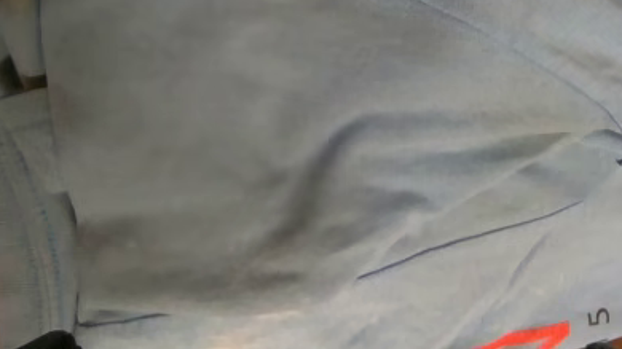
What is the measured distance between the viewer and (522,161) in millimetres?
203

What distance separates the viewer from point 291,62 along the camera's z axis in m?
0.170

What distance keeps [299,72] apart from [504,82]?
0.245ft

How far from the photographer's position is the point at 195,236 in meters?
0.189

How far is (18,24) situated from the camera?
14.8 cm

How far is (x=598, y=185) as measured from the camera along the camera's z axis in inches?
8.67

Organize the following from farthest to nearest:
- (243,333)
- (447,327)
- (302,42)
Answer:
(447,327)
(243,333)
(302,42)

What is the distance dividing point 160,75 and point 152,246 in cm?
6.1

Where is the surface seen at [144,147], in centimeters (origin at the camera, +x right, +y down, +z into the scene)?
(-5.5, -0.9, 17.3)

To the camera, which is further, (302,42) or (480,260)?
(480,260)

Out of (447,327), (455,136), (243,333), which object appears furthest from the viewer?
(447,327)

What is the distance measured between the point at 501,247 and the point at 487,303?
3.3cm

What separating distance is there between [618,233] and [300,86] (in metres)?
0.174

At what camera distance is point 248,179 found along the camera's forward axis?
0.613ft

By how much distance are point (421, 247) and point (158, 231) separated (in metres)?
0.106

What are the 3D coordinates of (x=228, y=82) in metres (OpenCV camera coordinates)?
(-0.026, -0.030, 0.170)

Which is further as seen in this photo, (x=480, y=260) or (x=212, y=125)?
(x=480, y=260)

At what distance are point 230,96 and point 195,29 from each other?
24mm

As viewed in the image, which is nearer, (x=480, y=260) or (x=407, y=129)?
(x=407, y=129)

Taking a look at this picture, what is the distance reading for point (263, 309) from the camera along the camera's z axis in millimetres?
209

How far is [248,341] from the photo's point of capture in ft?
0.727

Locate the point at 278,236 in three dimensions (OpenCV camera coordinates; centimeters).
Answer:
(-1.2, 2.4, 19.8)

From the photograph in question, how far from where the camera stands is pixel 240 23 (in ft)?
0.530
